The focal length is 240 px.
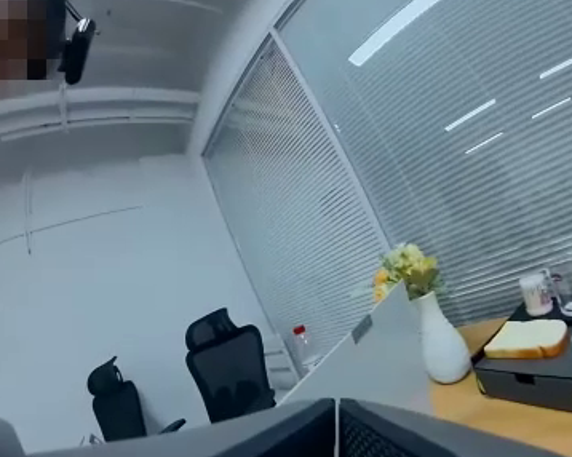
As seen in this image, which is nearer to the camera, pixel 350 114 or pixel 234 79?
pixel 350 114

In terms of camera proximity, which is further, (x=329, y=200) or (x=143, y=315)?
(x=143, y=315)

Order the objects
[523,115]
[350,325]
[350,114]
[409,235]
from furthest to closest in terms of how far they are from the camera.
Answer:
[350,325]
[350,114]
[409,235]
[523,115]

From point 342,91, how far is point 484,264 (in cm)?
85.8

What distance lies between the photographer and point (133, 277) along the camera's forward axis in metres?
1.61

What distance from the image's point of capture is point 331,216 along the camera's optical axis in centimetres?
108.3

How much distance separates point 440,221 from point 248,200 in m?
1.19

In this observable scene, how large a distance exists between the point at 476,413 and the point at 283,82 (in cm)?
148.6

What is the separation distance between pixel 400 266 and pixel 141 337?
5.485 ft

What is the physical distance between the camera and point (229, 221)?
1.87 metres

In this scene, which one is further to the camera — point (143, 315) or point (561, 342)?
point (143, 315)

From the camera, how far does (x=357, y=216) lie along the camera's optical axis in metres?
0.97

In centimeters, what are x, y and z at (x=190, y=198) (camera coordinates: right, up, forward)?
(-82.2, 26.7, 212.9)

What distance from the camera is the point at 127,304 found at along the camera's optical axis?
58.95 inches

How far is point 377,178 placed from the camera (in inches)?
34.50

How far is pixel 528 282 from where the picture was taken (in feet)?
1.05

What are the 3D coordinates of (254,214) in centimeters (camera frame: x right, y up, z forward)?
(-19.8, 8.7, 157.9)

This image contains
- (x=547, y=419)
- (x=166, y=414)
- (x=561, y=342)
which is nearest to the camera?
(x=547, y=419)

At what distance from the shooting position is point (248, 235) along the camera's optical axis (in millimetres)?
1684

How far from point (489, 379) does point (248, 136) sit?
1.61 metres

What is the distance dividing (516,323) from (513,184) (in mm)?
433

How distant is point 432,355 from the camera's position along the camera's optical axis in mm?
390

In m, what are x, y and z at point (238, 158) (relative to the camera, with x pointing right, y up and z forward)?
(-0.315, 0.460, 1.643)
